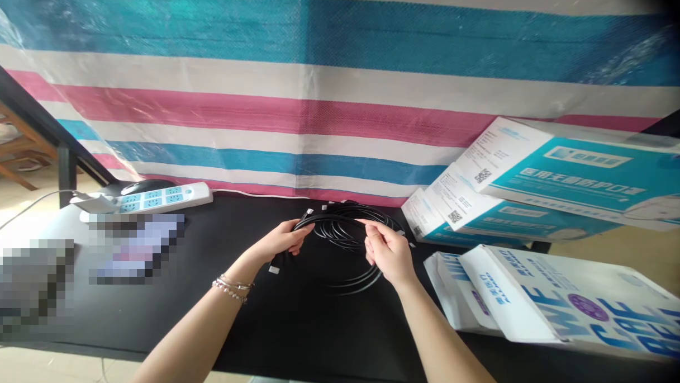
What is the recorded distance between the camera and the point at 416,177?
1.494ft

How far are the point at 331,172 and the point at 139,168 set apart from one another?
520 mm

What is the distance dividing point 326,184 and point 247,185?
22.3 centimetres

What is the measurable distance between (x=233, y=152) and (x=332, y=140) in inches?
8.85

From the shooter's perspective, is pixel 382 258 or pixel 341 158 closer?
pixel 382 258

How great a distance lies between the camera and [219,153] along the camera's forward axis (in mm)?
352

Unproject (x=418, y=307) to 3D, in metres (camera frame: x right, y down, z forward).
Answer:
(0.093, 0.187, 0.239)

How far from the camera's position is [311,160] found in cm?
39.2

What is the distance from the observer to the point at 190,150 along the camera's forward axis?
0.338 metres

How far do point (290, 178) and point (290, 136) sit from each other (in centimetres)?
14.1

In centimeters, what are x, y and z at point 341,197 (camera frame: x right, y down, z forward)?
(0.1, 2.1, 50.0)

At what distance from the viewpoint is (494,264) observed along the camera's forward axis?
0.292m

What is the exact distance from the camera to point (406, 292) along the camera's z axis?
243 millimetres

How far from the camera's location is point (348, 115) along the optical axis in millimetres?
321

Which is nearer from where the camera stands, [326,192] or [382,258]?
[382,258]

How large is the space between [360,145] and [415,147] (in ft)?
0.351

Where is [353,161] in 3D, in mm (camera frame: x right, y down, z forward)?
(28, -89, 409)

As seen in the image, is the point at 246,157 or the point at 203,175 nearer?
the point at 246,157

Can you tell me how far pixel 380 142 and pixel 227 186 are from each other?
41.5 cm

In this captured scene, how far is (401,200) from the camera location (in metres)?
0.530

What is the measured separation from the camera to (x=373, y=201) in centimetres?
51.4
